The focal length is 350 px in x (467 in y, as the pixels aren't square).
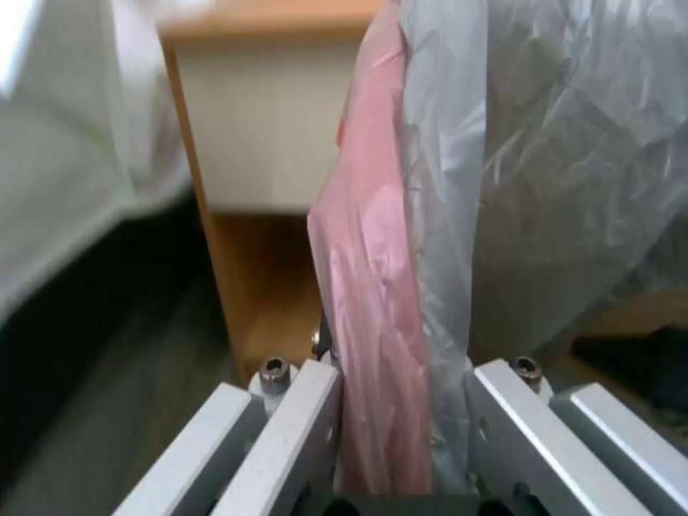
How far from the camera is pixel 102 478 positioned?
1.403 feet

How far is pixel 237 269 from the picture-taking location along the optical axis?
1.753ft

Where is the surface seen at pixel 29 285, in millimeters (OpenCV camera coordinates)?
(-250, 17, 275)

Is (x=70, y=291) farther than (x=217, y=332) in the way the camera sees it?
No

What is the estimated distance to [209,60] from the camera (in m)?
0.36

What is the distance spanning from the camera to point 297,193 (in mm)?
415

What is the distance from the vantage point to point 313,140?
0.38 metres

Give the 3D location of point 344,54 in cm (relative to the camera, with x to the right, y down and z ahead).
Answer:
(0.0, -14.6, 33.4)

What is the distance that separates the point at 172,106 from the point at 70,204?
0.706ft

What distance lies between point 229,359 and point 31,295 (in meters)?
0.35

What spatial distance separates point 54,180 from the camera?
10.43 inches

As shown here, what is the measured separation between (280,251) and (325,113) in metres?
0.38

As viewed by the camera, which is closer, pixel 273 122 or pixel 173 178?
pixel 273 122

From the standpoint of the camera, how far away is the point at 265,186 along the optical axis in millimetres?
419

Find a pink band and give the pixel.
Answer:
[368, 287]

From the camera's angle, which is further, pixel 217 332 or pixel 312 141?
pixel 217 332

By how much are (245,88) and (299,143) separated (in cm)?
7.1

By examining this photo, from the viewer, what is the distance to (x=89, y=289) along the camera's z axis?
38.1cm
